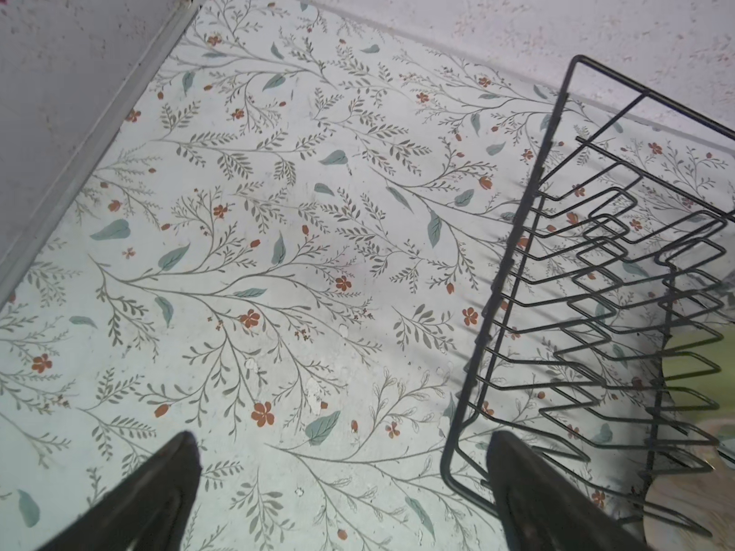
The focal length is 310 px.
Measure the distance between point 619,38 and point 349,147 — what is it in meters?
0.367

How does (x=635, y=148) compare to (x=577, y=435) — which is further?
(x=635, y=148)

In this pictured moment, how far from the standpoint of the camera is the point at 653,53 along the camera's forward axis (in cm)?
41.1

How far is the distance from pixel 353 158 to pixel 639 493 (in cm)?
39.7

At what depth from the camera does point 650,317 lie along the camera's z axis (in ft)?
1.138

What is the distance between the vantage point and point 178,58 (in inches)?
13.44

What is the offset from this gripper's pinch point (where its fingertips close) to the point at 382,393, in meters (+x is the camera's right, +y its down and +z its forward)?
(0.019, 0.047, 0.178)

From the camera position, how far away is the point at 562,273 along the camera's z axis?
34.4cm

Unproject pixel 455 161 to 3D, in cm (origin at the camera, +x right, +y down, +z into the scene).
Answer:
(10.0, -12.4, 36.5)

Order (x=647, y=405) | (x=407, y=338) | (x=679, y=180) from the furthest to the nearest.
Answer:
1. (x=679, y=180)
2. (x=647, y=405)
3. (x=407, y=338)

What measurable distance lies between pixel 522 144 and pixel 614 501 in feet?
1.149

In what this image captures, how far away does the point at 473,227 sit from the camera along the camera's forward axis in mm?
342

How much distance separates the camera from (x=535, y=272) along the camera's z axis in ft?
1.110

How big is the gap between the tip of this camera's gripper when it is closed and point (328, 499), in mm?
188

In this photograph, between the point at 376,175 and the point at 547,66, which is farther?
the point at 547,66

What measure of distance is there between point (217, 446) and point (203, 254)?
0.508 feet

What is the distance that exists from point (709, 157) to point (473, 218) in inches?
14.18

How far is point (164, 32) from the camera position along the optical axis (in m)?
0.395

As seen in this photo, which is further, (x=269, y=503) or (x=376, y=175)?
(x=376, y=175)

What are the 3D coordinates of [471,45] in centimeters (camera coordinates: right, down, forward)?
(14.4, -30.2, 44.1)

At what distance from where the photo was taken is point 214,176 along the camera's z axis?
305 mm

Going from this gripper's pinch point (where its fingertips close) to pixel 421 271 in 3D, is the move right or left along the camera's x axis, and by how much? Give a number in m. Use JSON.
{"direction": "right", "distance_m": 0.060}

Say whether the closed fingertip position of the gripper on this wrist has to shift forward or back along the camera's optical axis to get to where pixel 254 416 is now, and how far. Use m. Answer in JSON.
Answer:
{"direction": "forward", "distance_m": 0.154}

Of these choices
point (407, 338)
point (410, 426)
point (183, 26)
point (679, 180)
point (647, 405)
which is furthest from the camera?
point (679, 180)

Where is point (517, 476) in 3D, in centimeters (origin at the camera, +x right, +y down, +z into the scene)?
(3.9, 4.9, 8.3)

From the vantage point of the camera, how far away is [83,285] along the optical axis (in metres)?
0.253

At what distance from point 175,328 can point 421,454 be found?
0.760 feet
